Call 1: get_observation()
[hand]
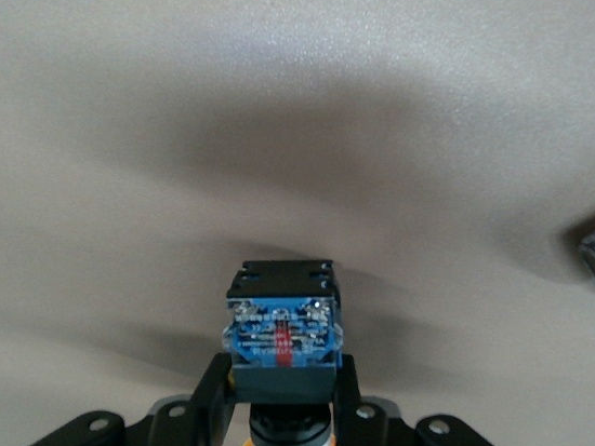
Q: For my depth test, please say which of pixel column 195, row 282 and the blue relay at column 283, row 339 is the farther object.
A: Pixel column 195, row 282.
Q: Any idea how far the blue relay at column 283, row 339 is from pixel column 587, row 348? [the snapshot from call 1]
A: ~11.4 cm.
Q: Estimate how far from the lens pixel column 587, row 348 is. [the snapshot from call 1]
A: ~14.9 cm.
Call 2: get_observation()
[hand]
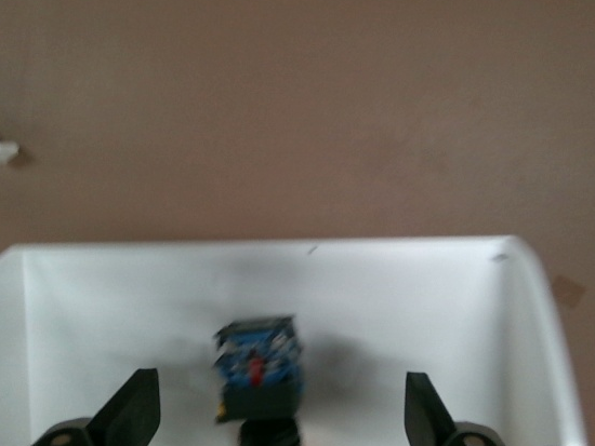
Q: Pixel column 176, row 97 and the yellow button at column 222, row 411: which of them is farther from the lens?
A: Pixel column 176, row 97.
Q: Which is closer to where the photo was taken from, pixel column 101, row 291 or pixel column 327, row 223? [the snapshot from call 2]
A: Pixel column 101, row 291.
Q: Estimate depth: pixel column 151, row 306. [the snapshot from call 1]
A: ~16.0 cm.
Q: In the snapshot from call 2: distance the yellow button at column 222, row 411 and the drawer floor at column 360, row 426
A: ~8.1 cm.
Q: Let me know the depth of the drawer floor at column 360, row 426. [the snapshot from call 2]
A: ~24.4 cm.
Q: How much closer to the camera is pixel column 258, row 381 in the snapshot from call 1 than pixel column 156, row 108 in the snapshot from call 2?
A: 29.7 cm.
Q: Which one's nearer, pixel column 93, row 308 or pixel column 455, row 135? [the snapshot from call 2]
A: Pixel column 93, row 308.
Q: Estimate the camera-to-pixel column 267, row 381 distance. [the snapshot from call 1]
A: ~13.2 cm.
